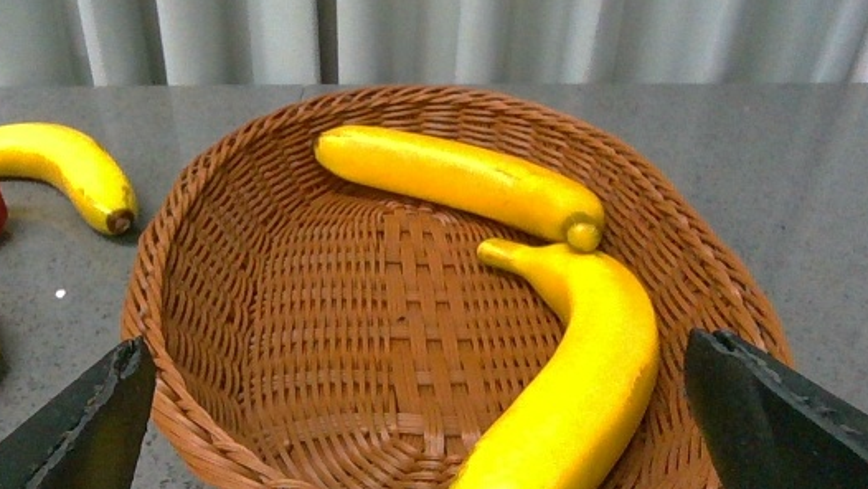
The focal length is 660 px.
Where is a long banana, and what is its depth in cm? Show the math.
Location: (485, 182)
Opposite edges: (320, 134), (603, 220)
Apparent size = sqrt((603 - 320)^2 + (220 - 134)^2) = 296 px
Real size ≈ 17.5 cm
Depth = focal length * real size / apparent size = 660 * 17.5 / 296 = 39.0 cm
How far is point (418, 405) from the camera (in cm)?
27.9
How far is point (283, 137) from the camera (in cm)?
41.1
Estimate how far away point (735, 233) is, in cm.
41.4
